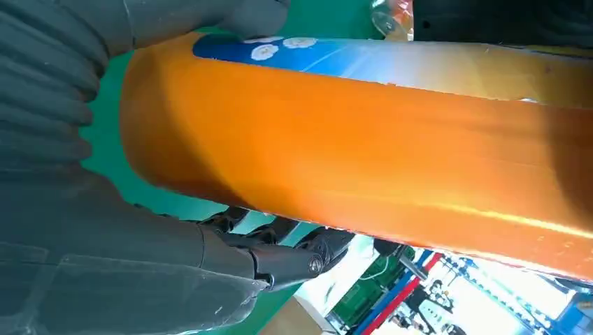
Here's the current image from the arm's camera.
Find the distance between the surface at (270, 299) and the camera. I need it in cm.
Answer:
About 65.0 centimetres.
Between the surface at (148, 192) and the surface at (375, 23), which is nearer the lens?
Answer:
The surface at (148, 192).
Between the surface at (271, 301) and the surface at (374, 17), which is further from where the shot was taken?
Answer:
The surface at (271, 301).
